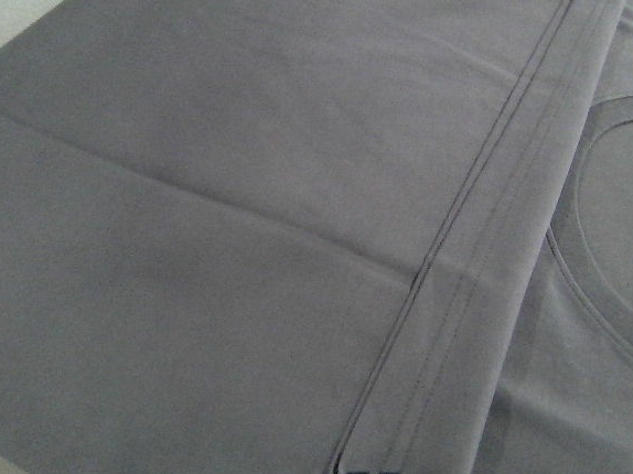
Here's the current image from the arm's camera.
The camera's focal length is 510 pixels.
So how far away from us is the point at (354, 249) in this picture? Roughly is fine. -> 9 in
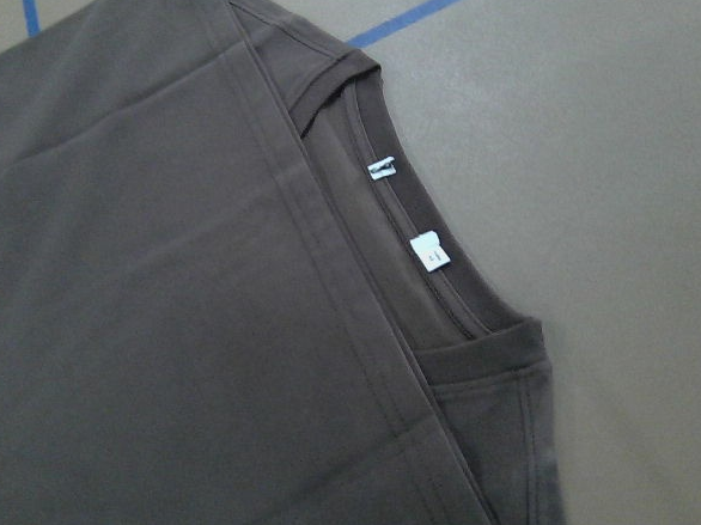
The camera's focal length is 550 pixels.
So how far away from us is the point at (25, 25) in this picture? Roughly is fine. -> 16 in
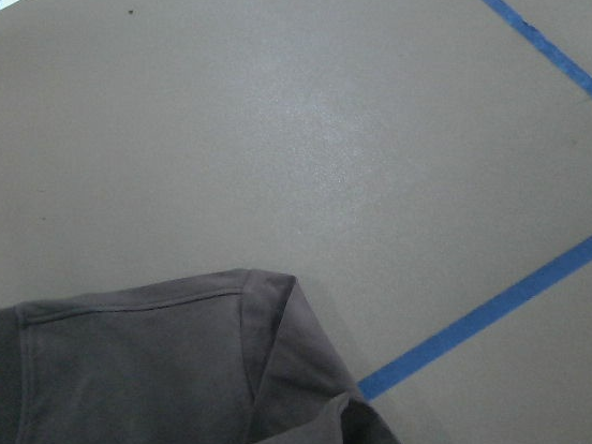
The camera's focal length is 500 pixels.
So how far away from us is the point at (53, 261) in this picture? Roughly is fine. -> 12 in
